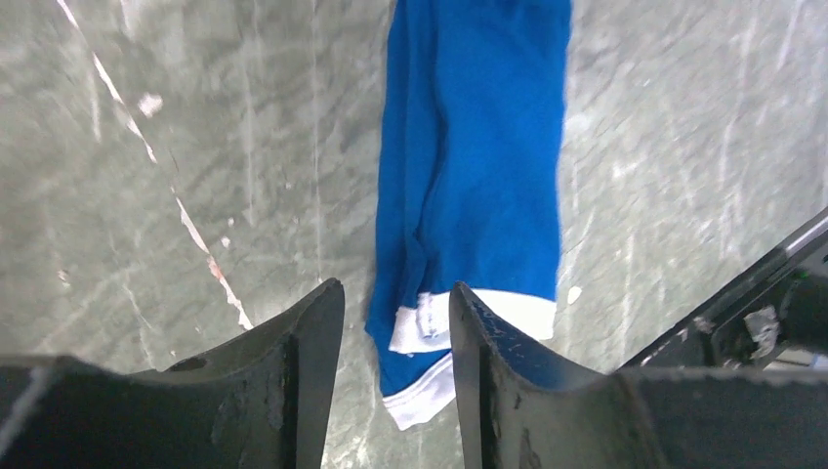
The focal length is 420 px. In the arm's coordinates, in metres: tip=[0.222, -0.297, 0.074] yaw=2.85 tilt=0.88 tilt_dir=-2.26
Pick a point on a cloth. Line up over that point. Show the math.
Cloth: pixel (473, 116)
Going straight down, the gripper lands at: (348, 261)
Gap right in the picture ≈ 0.053 m
Gap up in the picture ≈ 0.068 m
Picture right, in the arm's axes = (cos(yaw), sin(yaw)) = (cos(2.85), sin(2.85)) = (-0.958, 0.287)
Picture up, in the arm's axes = (-sin(yaw), cos(yaw)) = (-0.287, -0.958)
Move = gap right × picture right + gap up × picture up = 0.053 × (-0.958, 0.287) + 0.068 × (-0.287, -0.958) = (-0.070, -0.050) m
Target = tip + move = (0.222, -0.297) + (-0.070, -0.050) = (0.152, -0.347) m
Distance to move = √((-0.070)² + (-0.050)²) = 0.086 m
Lined up already (within 0.02 m)? 0.086 ≥ 0.02, so no
